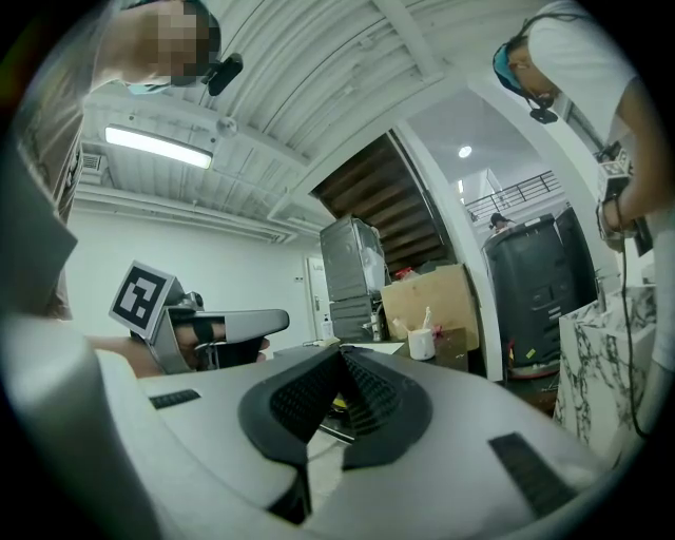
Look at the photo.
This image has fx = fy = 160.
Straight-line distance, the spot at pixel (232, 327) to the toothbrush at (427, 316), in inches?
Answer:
28.4 in
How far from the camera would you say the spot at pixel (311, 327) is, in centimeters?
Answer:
305.7 cm
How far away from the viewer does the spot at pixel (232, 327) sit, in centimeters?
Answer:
13.5 cm
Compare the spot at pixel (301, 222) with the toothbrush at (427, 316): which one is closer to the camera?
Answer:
the toothbrush at (427, 316)
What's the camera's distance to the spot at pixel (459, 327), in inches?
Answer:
27.6 in
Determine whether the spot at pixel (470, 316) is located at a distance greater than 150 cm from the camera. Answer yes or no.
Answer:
no
